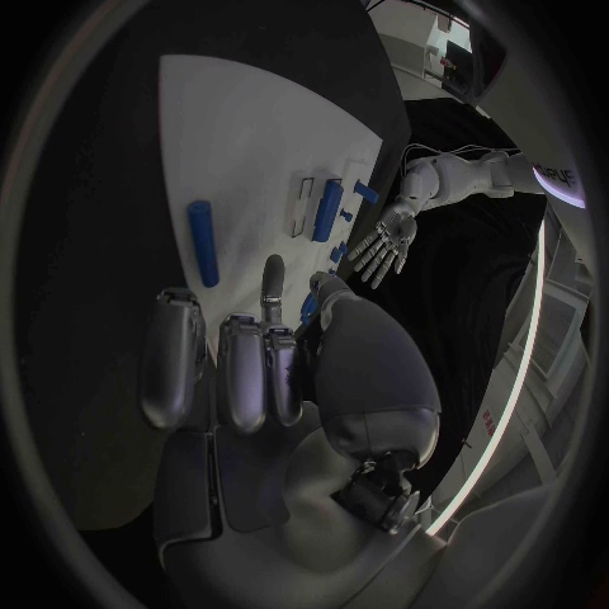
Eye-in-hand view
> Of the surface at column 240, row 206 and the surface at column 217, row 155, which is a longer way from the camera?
surface at column 240, row 206
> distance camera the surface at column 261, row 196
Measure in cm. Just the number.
12.9
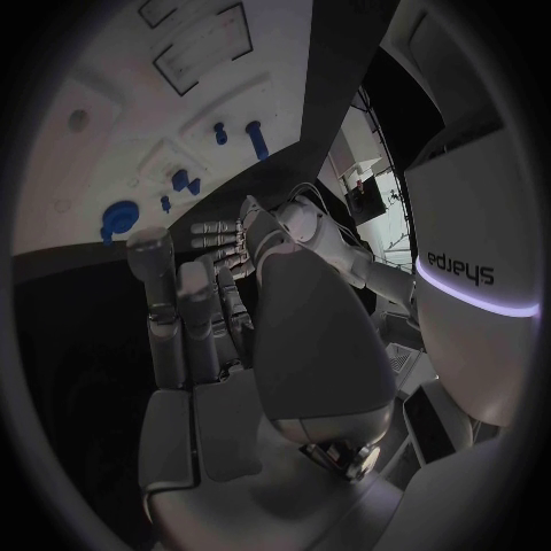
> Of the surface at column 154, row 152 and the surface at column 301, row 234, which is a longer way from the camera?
surface at column 301, row 234
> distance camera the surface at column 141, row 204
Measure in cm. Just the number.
19.0
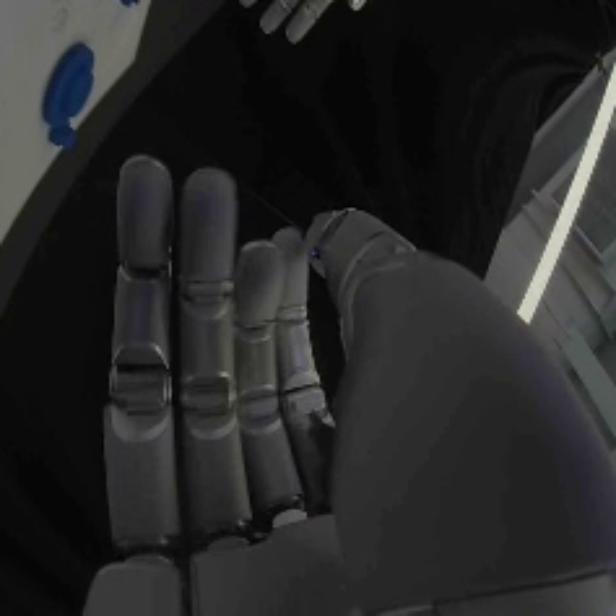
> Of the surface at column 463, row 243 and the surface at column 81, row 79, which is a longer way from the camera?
surface at column 463, row 243
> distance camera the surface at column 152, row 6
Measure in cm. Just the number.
35.6
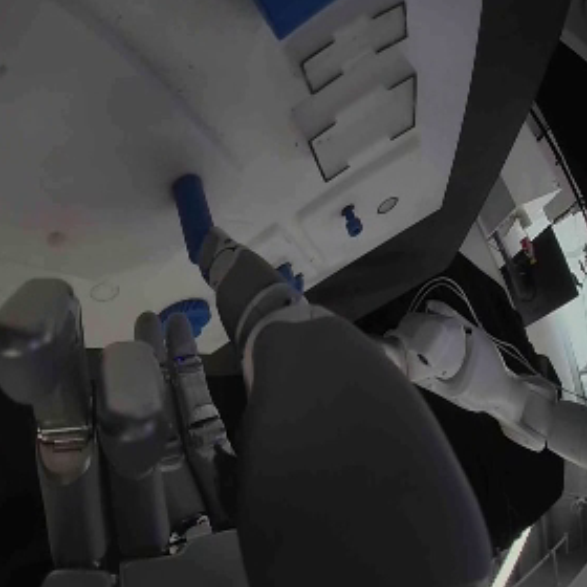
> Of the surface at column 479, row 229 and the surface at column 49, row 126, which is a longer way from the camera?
surface at column 479, row 229
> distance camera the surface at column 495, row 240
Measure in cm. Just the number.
151.7
